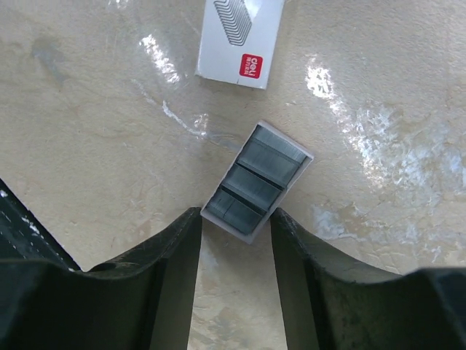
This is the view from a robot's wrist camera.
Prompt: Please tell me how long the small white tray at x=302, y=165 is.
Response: 5.9 cm.

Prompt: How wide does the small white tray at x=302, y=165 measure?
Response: 3.1 cm.

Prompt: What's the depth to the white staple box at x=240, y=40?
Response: 11.3 cm.

